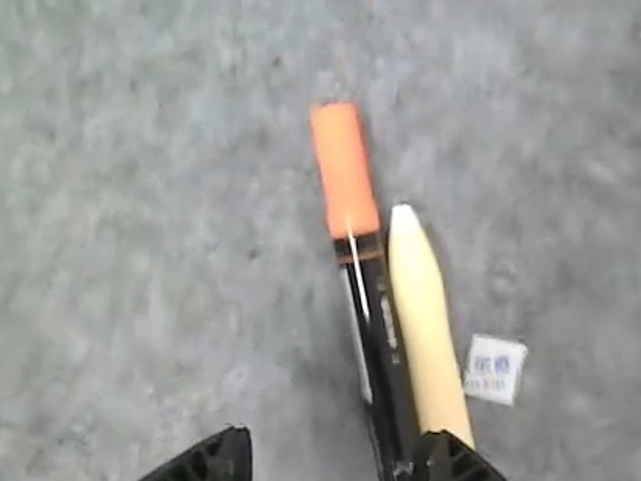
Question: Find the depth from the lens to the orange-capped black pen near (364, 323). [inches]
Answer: 5.8 inches

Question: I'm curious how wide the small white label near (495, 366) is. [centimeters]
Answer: 1.3 centimeters

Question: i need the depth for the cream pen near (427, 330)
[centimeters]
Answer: 14.7 centimeters

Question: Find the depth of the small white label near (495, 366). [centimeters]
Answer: 15.9 centimeters

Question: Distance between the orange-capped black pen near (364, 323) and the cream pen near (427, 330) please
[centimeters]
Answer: 1.3 centimeters

